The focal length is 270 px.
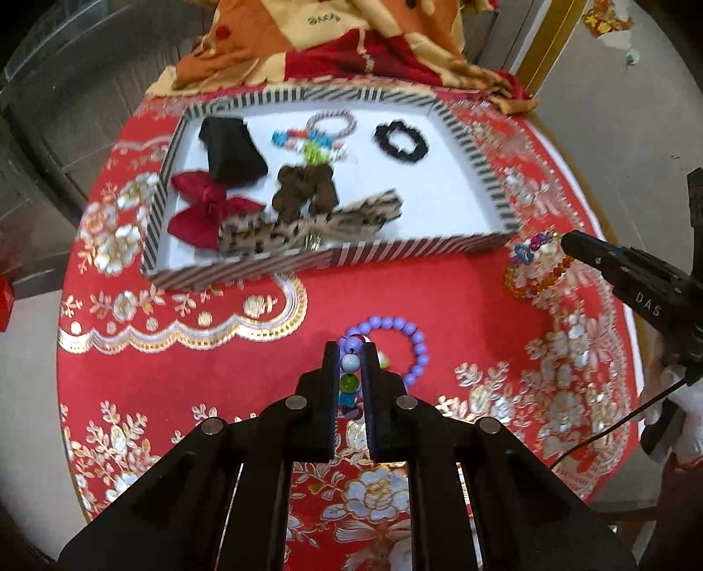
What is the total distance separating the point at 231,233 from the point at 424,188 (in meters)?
0.20

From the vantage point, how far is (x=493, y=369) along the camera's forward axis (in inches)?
8.05

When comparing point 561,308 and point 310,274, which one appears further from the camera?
point 561,308

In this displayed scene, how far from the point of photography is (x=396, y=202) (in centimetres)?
19.4

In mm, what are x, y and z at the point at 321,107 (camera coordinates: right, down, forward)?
(-33, -227, 287)

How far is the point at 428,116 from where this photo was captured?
32.0cm

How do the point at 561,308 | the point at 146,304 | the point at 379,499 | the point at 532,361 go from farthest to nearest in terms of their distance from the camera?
the point at 561,308
the point at 532,361
the point at 146,304
the point at 379,499

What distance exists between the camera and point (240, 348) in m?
0.19

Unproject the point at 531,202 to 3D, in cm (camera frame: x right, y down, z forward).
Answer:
(24.8, -11.4, 29.2)

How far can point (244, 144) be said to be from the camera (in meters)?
0.22

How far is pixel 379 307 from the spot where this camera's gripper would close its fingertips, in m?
0.09

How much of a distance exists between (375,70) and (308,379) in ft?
1.53

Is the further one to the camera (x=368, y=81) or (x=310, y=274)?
(x=368, y=81)

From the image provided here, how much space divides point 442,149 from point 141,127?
17.07 inches

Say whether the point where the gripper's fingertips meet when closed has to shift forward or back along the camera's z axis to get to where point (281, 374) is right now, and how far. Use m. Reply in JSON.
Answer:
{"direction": "forward", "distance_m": 0.054}

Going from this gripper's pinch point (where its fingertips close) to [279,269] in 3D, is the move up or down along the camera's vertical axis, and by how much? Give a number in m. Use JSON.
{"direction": "up", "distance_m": 0.048}

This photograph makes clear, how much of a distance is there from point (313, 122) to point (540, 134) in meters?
0.46

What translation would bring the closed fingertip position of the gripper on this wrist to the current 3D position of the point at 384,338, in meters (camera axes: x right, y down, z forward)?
(0.028, 0.004, 0.071)

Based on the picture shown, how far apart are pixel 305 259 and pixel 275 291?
3.8 centimetres

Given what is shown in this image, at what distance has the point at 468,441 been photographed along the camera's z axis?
0.204ft

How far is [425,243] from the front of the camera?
0.20 metres

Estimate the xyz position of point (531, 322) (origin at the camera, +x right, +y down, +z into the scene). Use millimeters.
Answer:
(185, 36, 226)

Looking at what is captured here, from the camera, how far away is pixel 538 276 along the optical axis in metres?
0.25

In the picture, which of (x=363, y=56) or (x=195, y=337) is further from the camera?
(x=363, y=56)

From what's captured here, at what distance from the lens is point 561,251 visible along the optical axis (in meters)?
0.27

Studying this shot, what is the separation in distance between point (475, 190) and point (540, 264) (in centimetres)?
11.5

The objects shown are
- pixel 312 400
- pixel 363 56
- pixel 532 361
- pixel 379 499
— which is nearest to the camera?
pixel 312 400
